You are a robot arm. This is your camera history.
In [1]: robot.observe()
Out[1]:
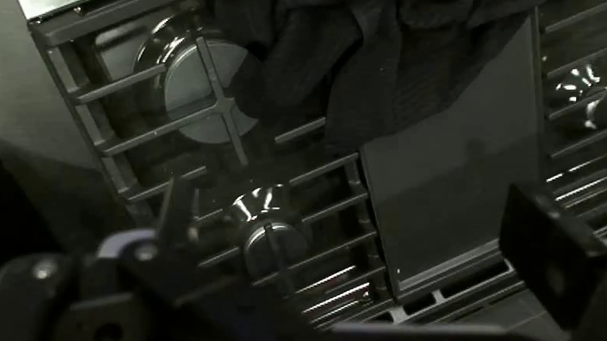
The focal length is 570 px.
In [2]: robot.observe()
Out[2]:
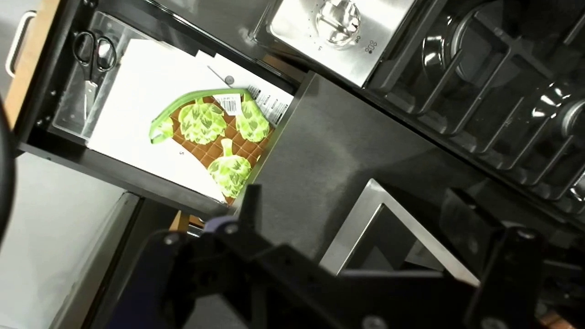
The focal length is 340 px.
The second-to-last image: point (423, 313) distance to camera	29.2 inches
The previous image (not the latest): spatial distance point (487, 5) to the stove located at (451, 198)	9.9 inches
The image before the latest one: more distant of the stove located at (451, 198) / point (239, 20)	The stove located at (451, 198)
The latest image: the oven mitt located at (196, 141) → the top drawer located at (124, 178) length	4.9 inches
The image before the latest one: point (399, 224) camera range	27.0 inches
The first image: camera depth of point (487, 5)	20.2 inches
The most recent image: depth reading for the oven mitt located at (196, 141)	21.9 inches
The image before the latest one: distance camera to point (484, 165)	27.0 inches
